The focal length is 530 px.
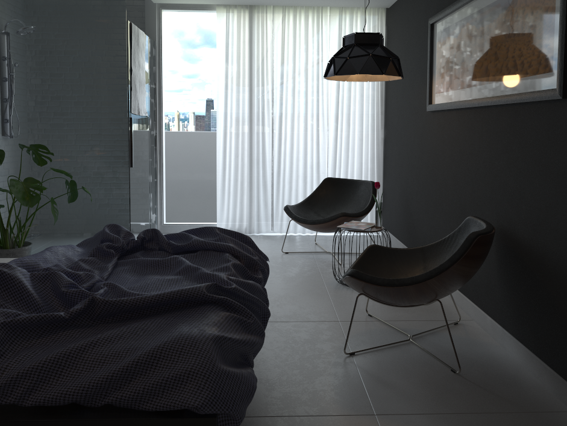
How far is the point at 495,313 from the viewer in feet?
10.2

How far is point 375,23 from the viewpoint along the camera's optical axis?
5595mm

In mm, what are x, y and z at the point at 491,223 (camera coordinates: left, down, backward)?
(-1217, 61, -3118)

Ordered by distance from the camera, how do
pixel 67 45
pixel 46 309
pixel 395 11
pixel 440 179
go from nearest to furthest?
pixel 46 309 < pixel 440 179 < pixel 67 45 < pixel 395 11

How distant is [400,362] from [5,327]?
1.86 m

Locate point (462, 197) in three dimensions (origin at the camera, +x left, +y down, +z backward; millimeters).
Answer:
(-1201, -108, -3561)

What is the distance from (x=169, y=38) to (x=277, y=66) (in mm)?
1222

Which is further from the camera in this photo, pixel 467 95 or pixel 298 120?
pixel 298 120

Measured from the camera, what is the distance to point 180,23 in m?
5.68

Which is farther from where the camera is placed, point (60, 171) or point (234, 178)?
point (234, 178)

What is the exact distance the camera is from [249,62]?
5643 millimetres

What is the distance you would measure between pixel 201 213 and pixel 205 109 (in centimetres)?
116

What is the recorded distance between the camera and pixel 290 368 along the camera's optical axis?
2.72 m

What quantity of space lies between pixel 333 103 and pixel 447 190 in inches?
90.7

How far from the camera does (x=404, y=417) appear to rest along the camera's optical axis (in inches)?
90.1

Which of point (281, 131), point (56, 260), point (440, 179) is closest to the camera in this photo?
point (56, 260)

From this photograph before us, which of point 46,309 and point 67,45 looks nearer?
point 46,309

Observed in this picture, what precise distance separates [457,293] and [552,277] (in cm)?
123

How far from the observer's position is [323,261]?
4.82 m

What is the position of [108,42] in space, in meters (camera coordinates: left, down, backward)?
(1.50, -1.46, -4.50)

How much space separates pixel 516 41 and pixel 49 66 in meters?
3.71

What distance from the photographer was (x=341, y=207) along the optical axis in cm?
527

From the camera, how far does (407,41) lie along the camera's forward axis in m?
4.84
